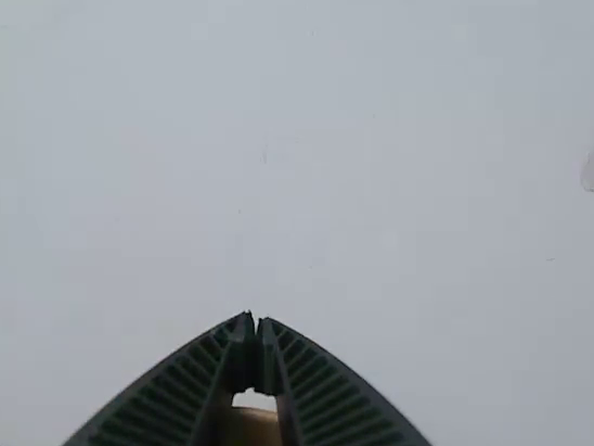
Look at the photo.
Work out how far point [26, 0] is from point [527, 314].
(A) 80cm
(B) 172cm
(C) 18cm
(D) 38cm
(D)

Work out how far point [186, 307] is from point [130, 135].
(A) 12cm
(B) 6cm
(A)

Work out how far point [592, 33] is from point [250, 113].
(A) 10cm
(B) 19cm
(B)

Can you tell how far point [186, 307] is from the camera?
(A) 7cm
(B) 15cm
(C) 3cm
(D) 30cm
(D)

which of point [26, 0] and point [476, 305] does the camera see from farther away
(A) point [476, 305]
(B) point [26, 0]
(B)

In this picture, how far from the camera is point [527, 314]?
(A) 28cm
(B) 53cm
(A)

What's the camera's distance to point [250, 113]?
(A) 10cm
(B) 31cm
(C) 15cm
(D) 21cm
(B)

